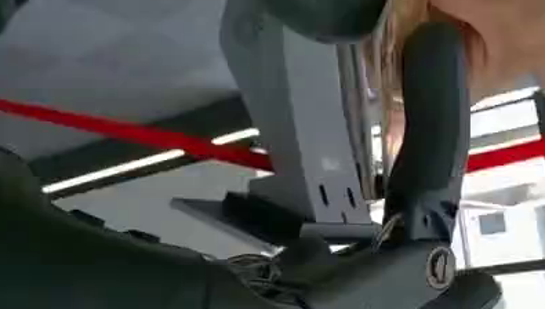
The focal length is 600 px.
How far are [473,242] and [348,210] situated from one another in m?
2.940

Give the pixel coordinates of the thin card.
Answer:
(411, 8)

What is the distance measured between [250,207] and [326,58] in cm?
44.9

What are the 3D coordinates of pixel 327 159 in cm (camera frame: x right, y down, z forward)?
(13.0, 1.1, 137.8)

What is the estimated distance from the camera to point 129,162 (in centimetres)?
397.5

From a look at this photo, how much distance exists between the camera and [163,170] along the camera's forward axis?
396.2 centimetres

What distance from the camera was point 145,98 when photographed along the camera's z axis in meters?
3.608

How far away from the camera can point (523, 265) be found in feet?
12.124

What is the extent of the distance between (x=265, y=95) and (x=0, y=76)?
219.8cm

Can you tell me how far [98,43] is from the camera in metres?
2.866

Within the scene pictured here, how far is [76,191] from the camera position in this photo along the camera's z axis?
165.19 inches

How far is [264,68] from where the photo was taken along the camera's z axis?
1411 millimetres

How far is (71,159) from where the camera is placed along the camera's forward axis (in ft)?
13.680

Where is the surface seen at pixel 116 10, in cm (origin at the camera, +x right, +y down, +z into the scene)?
(-61.1, -58.5, 256.2)

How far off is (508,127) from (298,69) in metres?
2.973
